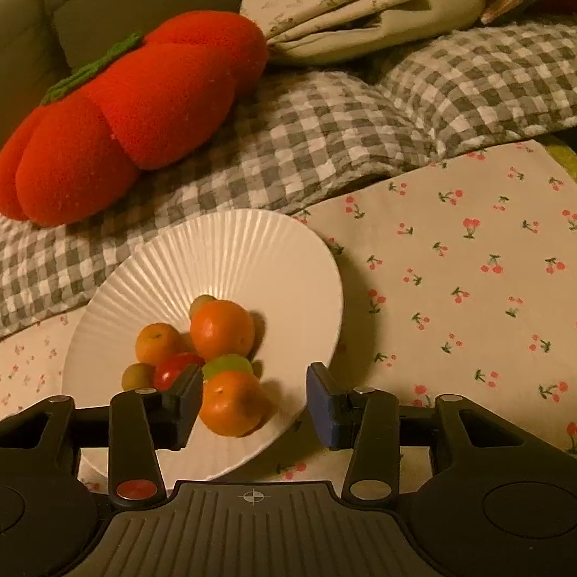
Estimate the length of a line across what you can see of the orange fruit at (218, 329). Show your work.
Physical span ≈ 4.1 cm
Edge pixels: (190, 333), (254, 325)
Span in the image = sqrt((254 - 190)^2 + (333 - 325)^2) = 64 px
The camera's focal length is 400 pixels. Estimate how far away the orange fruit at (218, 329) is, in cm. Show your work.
Depth = focal length * physical span / span in the image = 400 * 4.1 / 64 = 25.6 cm
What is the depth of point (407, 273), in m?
0.255
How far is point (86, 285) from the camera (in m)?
0.369
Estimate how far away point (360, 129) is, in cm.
32.3
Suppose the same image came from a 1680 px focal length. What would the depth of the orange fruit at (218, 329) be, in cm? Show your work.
Depth = focal length * physical span / span in the image = 1680 * 4.1 / 64 = 107.6 cm
